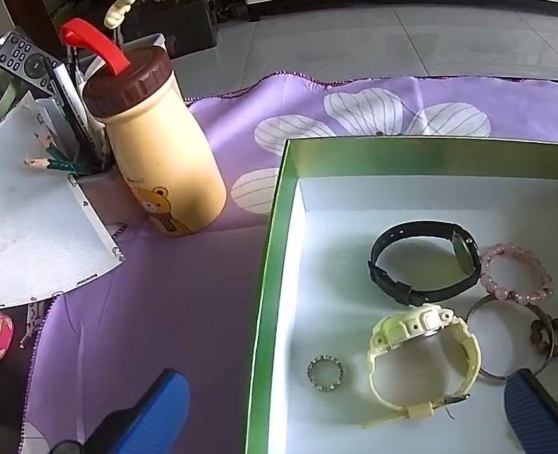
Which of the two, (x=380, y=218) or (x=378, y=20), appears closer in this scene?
(x=380, y=218)

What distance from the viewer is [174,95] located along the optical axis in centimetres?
24.6

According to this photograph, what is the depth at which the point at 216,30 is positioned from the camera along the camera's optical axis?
152.2 centimetres

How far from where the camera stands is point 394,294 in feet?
0.765

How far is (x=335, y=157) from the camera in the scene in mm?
248

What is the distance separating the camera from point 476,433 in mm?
177

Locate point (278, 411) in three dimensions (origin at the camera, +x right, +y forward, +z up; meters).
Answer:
(-0.003, 0.191, -0.098)

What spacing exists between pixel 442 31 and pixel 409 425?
1558mm

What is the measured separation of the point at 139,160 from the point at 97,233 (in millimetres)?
71

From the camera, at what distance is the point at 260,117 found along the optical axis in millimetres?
385

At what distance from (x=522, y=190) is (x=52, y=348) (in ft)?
1.260

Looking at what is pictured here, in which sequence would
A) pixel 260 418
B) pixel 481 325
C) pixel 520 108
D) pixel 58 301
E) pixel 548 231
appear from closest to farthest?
pixel 260 418 < pixel 481 325 < pixel 548 231 < pixel 58 301 < pixel 520 108

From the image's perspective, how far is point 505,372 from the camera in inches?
7.61

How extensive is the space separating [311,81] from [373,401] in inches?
12.78

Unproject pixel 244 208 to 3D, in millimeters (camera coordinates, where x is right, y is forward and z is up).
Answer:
(-28, 314, 15)

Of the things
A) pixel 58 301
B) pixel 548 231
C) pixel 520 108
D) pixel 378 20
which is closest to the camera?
pixel 548 231

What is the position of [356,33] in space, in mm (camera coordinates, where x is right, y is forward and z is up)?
(277, 1380, 769)

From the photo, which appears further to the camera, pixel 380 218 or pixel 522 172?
pixel 380 218

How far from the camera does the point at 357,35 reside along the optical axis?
4.485ft

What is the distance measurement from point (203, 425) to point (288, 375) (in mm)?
64

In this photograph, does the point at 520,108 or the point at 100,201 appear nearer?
the point at 100,201

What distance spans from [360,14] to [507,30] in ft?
2.093

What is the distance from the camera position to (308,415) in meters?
0.207
